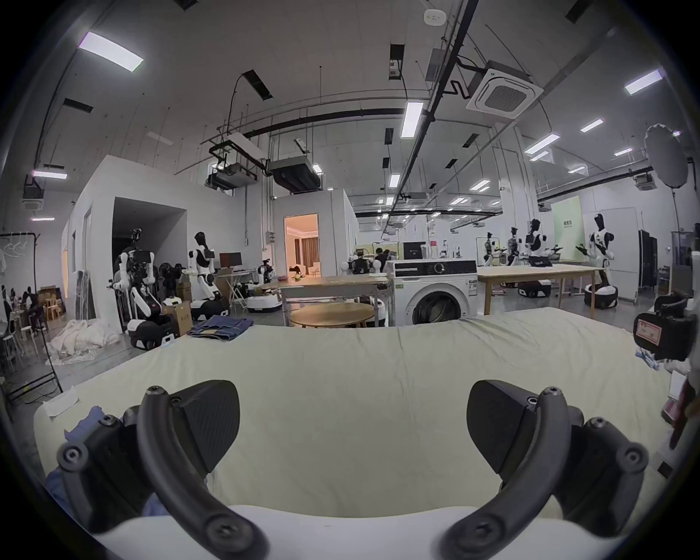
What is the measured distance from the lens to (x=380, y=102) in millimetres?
3787

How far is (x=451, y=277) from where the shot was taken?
1244 millimetres

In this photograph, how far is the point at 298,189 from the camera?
5.783 meters

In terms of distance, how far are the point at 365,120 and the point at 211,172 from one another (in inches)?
189.04

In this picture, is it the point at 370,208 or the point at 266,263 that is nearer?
the point at 266,263

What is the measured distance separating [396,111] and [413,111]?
0.408 metres

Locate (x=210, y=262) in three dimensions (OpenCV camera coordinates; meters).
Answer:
(-2.508, -0.330, 3.176)

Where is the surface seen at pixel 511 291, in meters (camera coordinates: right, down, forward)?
(3.699, 0.239, 3.838)

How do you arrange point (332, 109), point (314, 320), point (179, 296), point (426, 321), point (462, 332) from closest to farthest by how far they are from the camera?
point (462, 332)
point (426, 321)
point (314, 320)
point (179, 296)
point (332, 109)

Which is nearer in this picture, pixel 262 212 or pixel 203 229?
pixel 203 229

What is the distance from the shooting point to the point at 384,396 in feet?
1.365

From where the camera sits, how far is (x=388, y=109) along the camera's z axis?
2.960 metres

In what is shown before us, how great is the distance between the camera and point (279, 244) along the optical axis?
20.949 ft

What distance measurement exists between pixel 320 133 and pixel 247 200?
3.276 metres

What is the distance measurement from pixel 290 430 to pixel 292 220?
703.3 cm

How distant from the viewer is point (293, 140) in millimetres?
5906

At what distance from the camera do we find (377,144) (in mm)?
6592

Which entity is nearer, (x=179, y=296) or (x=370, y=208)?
(x=179, y=296)

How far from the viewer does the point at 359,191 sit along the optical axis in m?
8.215

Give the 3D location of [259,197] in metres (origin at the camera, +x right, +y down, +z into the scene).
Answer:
(-2.717, -2.493, 5.526)

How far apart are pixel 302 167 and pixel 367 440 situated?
5.551 m

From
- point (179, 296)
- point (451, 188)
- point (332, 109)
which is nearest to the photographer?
point (179, 296)

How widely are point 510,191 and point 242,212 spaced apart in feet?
27.288
